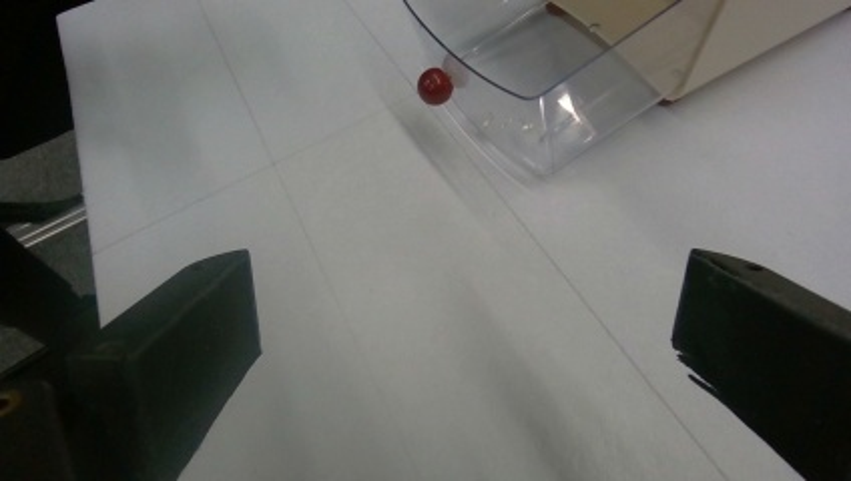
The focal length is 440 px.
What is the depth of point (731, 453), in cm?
15.0
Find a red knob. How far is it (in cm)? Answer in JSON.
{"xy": [436, 87], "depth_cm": 20.0}
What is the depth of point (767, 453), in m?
0.149
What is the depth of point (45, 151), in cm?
125.3
